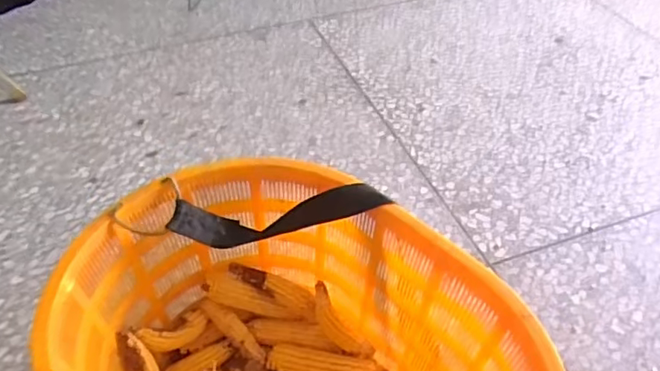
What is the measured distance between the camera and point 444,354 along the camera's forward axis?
819 millimetres

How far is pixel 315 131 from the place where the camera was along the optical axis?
1435mm

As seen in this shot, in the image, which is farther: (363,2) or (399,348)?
(363,2)

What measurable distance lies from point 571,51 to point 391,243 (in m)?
1.27

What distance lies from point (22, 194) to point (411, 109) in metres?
0.96

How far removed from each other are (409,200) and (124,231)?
65.9 centimetres

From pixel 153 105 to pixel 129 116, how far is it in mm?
69

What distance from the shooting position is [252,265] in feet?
3.19

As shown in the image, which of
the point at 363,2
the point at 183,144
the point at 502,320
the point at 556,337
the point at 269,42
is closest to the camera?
the point at 502,320

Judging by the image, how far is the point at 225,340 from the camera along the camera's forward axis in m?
0.93

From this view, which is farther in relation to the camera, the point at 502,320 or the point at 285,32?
the point at 285,32

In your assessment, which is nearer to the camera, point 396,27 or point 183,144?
point 183,144

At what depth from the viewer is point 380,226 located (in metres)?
0.81

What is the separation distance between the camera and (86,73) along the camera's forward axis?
166.1 cm

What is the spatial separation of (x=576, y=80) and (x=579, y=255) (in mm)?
692

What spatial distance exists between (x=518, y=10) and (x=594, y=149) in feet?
2.58

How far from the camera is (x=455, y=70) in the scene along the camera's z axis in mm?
1669

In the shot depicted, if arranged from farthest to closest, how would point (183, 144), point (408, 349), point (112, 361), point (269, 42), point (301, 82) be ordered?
point (269, 42) → point (301, 82) → point (183, 144) → point (408, 349) → point (112, 361)

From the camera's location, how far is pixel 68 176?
133.9cm

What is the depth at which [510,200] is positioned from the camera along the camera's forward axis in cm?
126.8

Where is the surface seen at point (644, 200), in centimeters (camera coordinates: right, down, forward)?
(70.9, 3.4, 128.1)

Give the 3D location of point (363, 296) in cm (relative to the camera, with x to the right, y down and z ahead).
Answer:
(5.4, 17.8, 90.9)

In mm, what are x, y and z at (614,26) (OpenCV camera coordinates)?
(966, -539, 1928)
